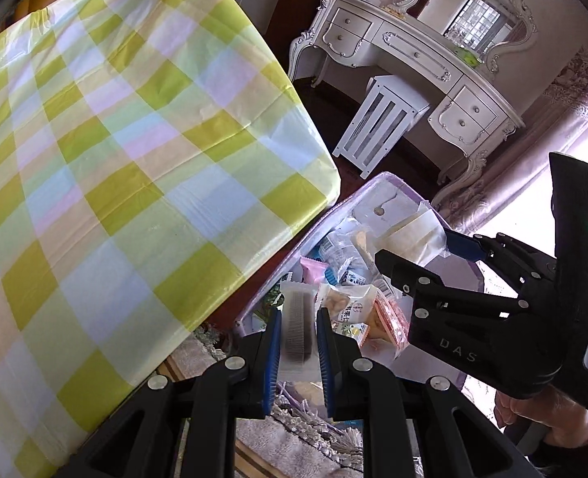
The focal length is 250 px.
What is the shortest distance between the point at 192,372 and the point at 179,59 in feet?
1.058

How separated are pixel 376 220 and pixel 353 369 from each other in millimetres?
373

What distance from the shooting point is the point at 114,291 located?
13.8cm

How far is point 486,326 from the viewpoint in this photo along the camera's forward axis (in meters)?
0.086

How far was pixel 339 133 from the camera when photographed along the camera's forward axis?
4.677ft

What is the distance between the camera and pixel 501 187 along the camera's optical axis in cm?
80.8

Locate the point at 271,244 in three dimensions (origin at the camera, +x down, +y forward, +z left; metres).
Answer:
(0.005, 0.200, 0.018)

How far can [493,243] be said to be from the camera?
0.481 ft

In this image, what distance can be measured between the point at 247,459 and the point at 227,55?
34.6 cm

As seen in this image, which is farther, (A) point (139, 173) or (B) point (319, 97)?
(B) point (319, 97)

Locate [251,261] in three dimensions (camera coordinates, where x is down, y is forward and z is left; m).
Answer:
(0.016, 0.185, 0.032)

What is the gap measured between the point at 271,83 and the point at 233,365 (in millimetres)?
258

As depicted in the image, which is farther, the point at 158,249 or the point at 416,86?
the point at 416,86

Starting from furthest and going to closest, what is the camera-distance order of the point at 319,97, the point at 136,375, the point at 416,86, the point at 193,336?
1. the point at 319,97
2. the point at 416,86
3. the point at 193,336
4. the point at 136,375

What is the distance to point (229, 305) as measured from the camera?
0.626 feet

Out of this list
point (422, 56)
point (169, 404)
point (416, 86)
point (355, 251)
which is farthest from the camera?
point (416, 86)

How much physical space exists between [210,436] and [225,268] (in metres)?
0.137

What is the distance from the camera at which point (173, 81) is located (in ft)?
0.756

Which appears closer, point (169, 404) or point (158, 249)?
point (169, 404)

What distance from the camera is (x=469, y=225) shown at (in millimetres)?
998

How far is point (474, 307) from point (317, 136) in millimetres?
220

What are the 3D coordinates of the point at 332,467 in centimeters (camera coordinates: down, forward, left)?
(12.9, 9.7, -2.1)

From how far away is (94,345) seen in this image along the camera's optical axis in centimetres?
11.6
